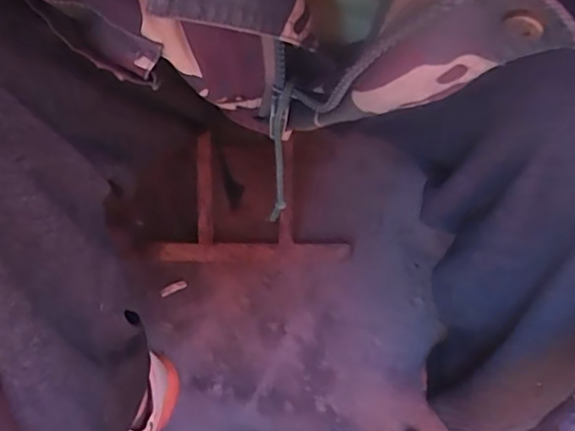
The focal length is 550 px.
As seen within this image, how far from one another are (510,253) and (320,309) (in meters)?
0.44

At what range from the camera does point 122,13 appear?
0.22 metres

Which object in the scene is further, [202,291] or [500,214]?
[202,291]

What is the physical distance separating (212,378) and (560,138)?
0.52m

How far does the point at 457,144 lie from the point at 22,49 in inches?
9.14

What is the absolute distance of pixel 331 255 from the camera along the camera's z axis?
79.1 cm

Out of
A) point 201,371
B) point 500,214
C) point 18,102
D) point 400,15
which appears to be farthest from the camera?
point 201,371

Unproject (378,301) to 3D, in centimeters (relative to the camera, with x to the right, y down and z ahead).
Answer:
(12.5, 11.9, 76.9)

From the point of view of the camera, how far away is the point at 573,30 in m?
0.19

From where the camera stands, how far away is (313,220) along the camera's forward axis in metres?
0.82

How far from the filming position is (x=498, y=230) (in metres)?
0.32

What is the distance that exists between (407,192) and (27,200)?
745mm

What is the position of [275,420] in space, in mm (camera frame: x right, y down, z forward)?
(-14, 235, 630)

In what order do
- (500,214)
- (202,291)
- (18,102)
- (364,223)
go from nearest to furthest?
(18,102)
(500,214)
(202,291)
(364,223)

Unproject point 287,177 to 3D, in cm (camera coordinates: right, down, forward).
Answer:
(-0.1, -5.4, 77.6)

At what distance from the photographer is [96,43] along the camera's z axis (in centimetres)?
26.1

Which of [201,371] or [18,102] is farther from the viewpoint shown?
[201,371]

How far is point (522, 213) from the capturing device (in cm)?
30.3

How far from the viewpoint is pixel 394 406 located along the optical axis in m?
0.66

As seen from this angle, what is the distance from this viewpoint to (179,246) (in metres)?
0.78

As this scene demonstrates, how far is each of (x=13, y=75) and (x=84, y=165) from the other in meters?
0.07

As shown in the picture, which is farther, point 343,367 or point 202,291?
point 202,291

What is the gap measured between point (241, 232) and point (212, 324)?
0.521 ft
